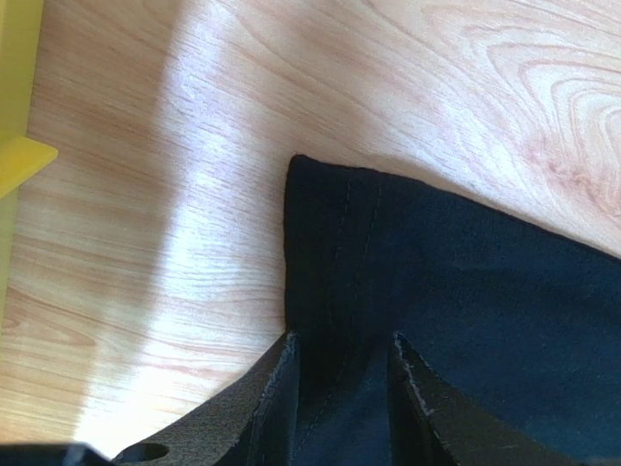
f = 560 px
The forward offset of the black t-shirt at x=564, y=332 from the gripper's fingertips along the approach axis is 0.9 centimetres.
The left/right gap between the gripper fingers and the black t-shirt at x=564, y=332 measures 6.3 centimetres to the right.
